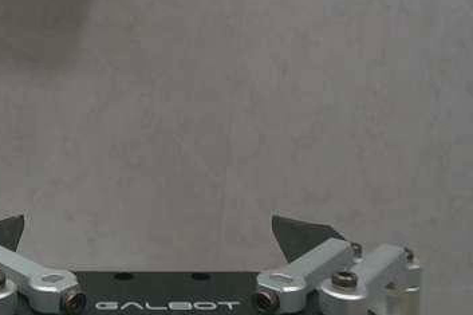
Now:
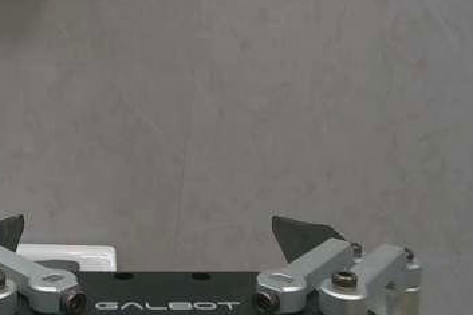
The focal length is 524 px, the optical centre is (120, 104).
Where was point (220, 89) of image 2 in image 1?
[260, 114]
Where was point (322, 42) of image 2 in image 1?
[365, 65]
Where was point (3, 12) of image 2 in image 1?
[42, 41]
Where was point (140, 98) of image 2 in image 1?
[178, 125]
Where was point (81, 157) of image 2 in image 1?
[119, 184]
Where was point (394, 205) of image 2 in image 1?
[442, 232]
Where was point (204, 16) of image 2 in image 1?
[243, 42]
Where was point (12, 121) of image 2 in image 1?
[51, 149]
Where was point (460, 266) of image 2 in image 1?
out of view
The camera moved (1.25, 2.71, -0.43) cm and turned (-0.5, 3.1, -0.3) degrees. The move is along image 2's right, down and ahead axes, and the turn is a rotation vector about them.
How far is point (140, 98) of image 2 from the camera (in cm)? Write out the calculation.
Same point in image 1: (178, 125)
Lens distortion: small
Without the rotation = (178, 125) rotated by (0.5, -3.1, 0.3) degrees = (149, 121)
Shift in y = 121 - 98 = 23 px
Pixels from centre = 121 - 104 = 17 px
Depth = (focal length * move down - pixels from centre * move ahead) / shift = (524 * 2.71 - 17 * (-0.43)) / 23 = (1420.04 - (-7.31)) / 23 = 1427.35 / 23 = 62.1 cm
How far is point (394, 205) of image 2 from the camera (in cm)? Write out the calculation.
Same point in image 1: (442, 232)
Lens distortion: too large to triangulate
Depth ≈ 70.6 cm
